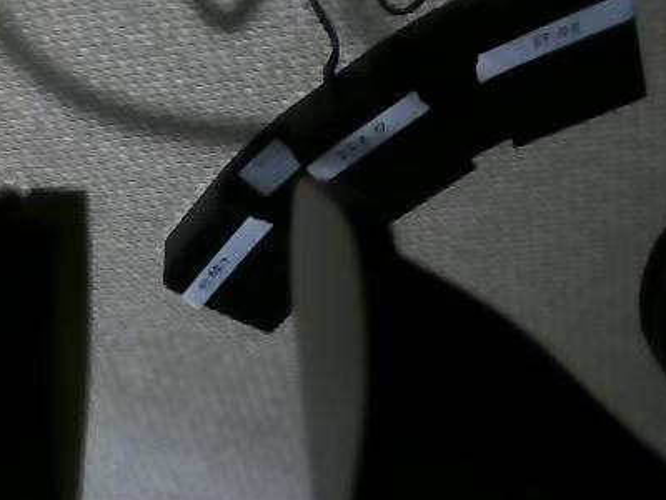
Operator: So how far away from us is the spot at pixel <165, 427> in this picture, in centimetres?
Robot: Approximately 83.6 centimetres.
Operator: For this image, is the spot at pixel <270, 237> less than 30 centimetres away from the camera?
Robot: No
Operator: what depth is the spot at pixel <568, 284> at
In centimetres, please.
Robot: 83.3 centimetres or so.
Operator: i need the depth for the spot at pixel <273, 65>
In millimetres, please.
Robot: It's about 676 millimetres away.
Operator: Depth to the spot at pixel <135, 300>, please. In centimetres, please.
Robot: The camera is 75.7 centimetres from the spot at pixel <135, 300>.
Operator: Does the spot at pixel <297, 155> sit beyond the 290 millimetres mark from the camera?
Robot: Yes
